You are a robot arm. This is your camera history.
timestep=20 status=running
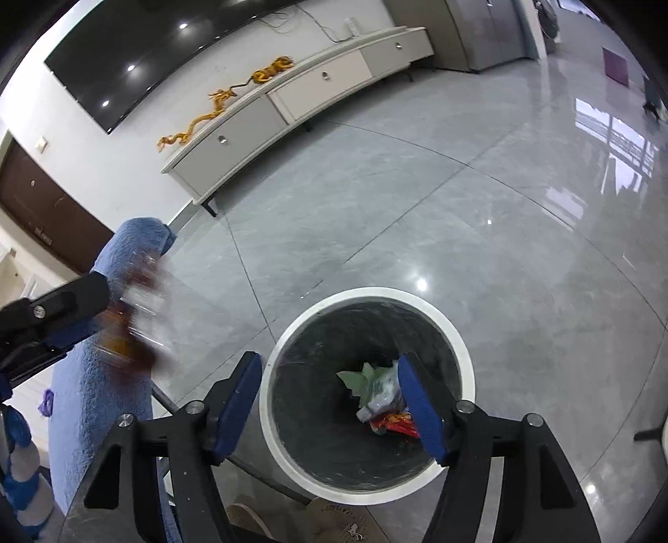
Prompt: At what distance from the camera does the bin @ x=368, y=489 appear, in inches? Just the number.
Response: 7.9

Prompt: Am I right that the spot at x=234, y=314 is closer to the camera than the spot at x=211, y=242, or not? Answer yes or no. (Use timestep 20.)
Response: yes

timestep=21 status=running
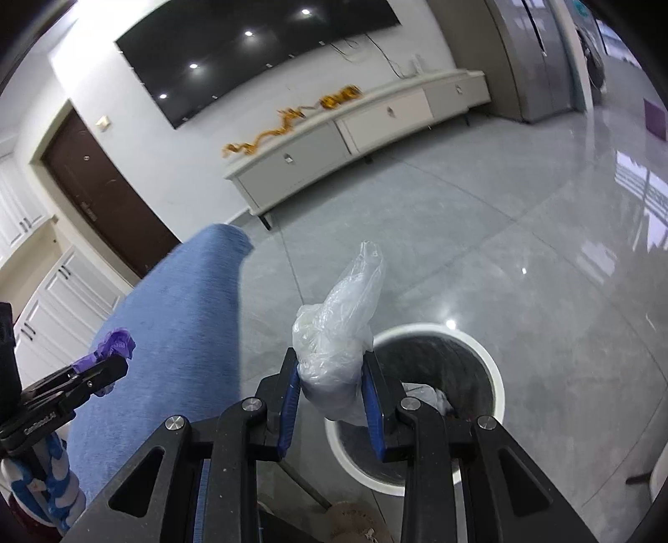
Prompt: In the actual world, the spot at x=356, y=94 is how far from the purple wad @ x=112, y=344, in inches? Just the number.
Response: 62.9

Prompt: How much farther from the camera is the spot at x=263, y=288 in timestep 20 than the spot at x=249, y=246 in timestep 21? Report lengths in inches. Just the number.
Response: 11.4

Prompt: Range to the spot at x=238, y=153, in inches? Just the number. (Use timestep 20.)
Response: 43.9

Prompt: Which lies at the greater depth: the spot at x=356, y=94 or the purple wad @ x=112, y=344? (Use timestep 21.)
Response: spot at x=356, y=94

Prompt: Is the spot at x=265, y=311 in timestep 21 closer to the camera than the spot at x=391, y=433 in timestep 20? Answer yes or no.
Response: no

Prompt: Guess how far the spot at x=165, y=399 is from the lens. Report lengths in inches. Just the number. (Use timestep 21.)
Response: 7.9

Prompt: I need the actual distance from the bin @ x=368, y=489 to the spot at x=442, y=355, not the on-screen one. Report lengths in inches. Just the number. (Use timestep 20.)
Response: 6.7

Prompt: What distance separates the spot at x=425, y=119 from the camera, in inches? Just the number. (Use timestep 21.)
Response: 48.1

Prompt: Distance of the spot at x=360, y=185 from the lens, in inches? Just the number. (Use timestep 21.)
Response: 50.7

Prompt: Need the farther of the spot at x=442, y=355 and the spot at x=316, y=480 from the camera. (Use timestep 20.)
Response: spot at x=442, y=355

